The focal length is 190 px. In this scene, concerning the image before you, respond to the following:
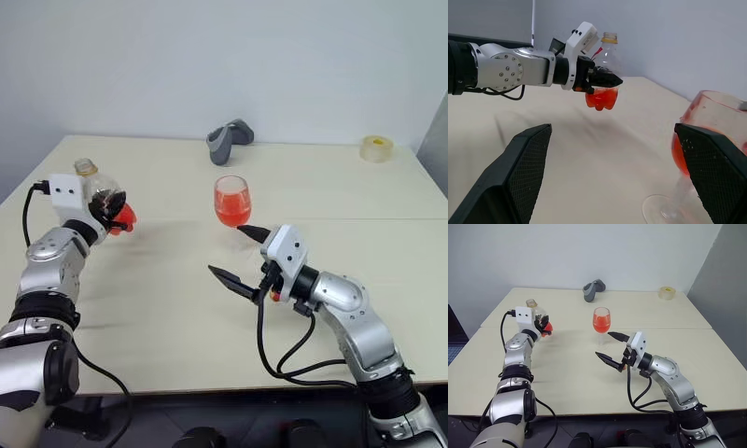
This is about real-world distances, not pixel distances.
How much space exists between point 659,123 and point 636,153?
0.161m

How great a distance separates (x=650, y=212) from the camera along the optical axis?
0.259 m

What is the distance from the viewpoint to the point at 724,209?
0.066 metres

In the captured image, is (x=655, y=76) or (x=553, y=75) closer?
(x=553, y=75)

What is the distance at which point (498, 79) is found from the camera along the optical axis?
260 mm

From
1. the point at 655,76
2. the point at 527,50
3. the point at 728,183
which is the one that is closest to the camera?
the point at 728,183

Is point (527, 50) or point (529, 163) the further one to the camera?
point (527, 50)

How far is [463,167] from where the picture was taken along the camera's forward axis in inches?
10.39

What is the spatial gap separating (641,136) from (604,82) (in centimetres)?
15.5

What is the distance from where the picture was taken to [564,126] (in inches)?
15.59

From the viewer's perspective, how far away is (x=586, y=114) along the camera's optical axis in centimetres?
46.0

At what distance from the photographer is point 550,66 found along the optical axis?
12.00 inches

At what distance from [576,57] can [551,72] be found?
0.052m

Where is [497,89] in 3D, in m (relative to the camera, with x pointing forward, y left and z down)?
(0.271, 0.144, -0.034)

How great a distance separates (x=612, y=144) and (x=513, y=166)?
326mm

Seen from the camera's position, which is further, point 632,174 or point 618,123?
point 618,123

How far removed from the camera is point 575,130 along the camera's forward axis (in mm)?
396

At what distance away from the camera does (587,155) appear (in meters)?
0.337

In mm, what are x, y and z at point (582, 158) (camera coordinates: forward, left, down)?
(328, 23, 83)

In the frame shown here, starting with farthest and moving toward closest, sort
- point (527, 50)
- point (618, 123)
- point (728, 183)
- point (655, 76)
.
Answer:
point (655, 76), point (618, 123), point (527, 50), point (728, 183)

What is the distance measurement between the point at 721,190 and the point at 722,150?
14 millimetres

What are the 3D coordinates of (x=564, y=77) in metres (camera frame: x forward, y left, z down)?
(0.325, 0.055, -0.061)

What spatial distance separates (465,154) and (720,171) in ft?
1.090
